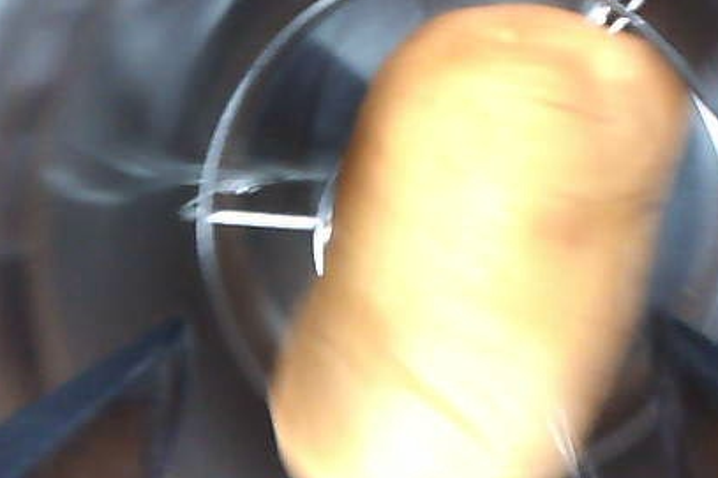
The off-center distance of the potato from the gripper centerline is 1 cm to the right.
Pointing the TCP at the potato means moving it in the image up.
